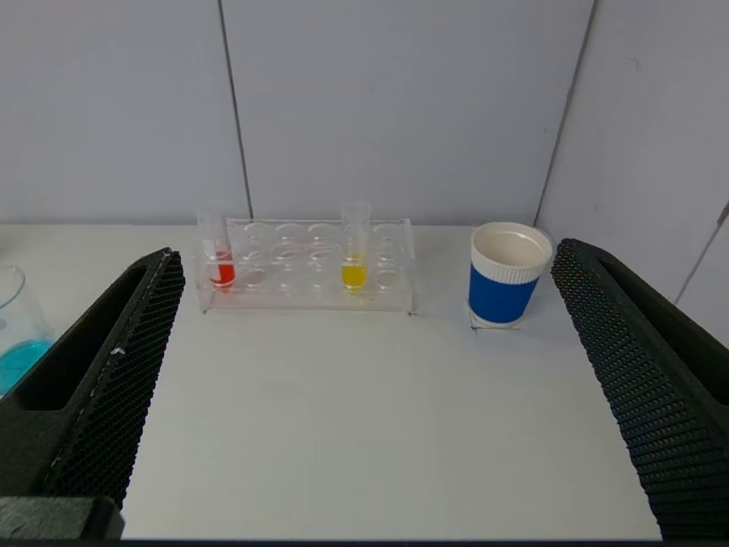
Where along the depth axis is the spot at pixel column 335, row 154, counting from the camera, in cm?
63.7 cm
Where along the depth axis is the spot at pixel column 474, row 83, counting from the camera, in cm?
58.8 cm
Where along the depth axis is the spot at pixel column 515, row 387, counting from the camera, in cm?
47.4 cm
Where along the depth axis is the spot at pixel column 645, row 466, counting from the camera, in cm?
9.0 cm
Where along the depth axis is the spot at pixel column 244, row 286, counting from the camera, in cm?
57.3 cm
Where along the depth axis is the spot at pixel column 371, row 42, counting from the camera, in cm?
55.5 cm
